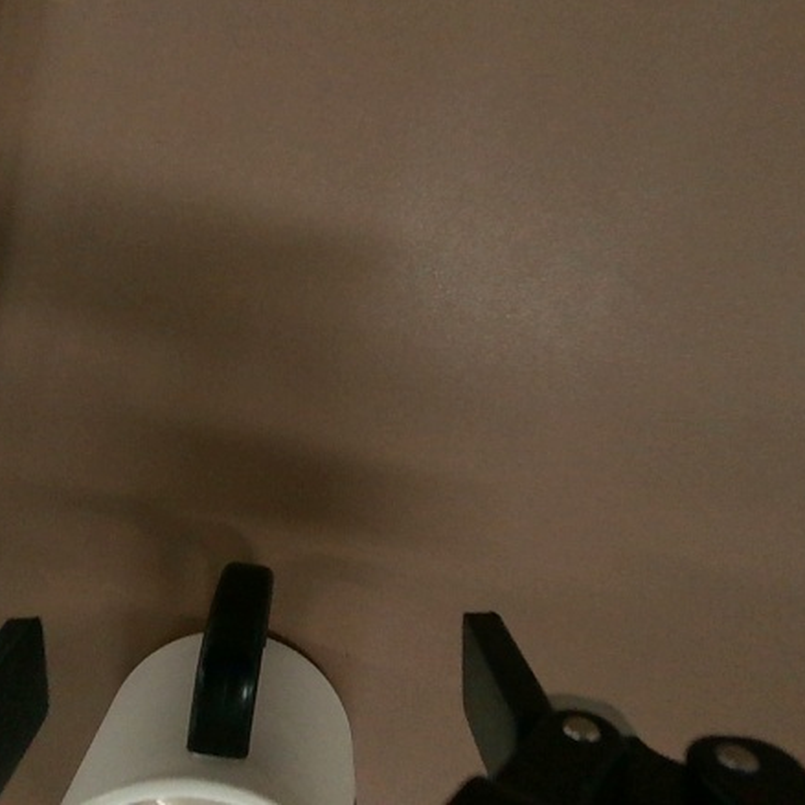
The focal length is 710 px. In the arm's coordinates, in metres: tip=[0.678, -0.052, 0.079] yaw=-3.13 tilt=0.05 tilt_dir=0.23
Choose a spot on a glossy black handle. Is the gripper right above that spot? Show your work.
Glossy black handle: at (230, 679)
Where the gripper would land: (279, 509)
Gap right in the image ≈ -0.009 m
Gap up in the image ≈ -0.025 m
Image right, in the arm's axes = (cos(yaw), sin(yaw)) = (cos(-3.13), sin(-3.13)) = (-1.000, -0.012)
Image up, in the arm's axes = (-sin(yaw), cos(yaw)) = (0.012, -1.000)
Move = gap right * image right + gap up * image up = -0.009 * (-1.000, -0.012) + (-0.025) * (0.012, -1.000) = (0.009, 0.025) m
Target = tip + move = (0.678, -0.052) + (0.009, 0.025) = (0.687, -0.027) m
Length of the move = sqrt(0.009^2 + 0.025^2) = 0.027 m
Lined up (within 0.02 m)? 0.027 >= 0.02, so no
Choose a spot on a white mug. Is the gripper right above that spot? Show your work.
White mug: at (215, 743)
Where the gripper would land: (279, 509)
Gap right in the image ≈ -0.011 m
Gap up in the image ≈ -0.039 m
Image right, in the arm's axes = (cos(yaw), sin(yaw)) = (cos(-3.13), sin(-3.13)) = (-1.000, -0.012)
Image up, in the arm's axes = (-sin(yaw), cos(yaw)) = (0.012, -1.000)
Move = gap right * image right + gap up * image up = -0.011 * (-1.000, -0.012) + (-0.039) * (0.012, -1.000) = (0.011, 0.039) m
Target = tip + move = (0.678, -0.052) + (0.011, 0.039) = (0.689, -0.013) m
Length of the move = sqrt(0.011^2 + 0.039^2) = 0.041 m
Lined up (within 0.02 m)? 0.041 >= 0.02, so no
